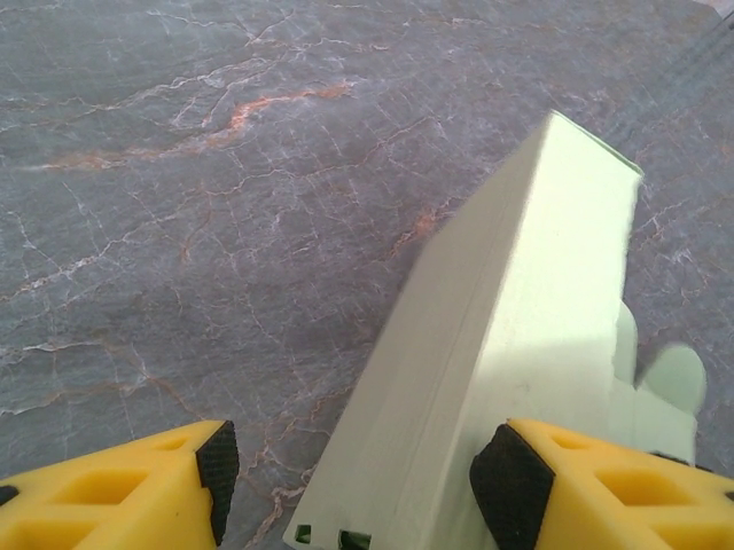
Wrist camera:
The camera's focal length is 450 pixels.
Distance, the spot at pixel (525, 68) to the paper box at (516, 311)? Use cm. 31.7cm.
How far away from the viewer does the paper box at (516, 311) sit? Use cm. 11.5cm.
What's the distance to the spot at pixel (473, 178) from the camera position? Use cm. 27.9cm.
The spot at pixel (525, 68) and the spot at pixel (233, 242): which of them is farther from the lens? The spot at pixel (525, 68).
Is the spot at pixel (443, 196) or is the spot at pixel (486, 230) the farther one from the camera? The spot at pixel (443, 196).
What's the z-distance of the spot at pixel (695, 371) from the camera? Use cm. 27.1cm.
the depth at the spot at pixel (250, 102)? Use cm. 24.4cm.
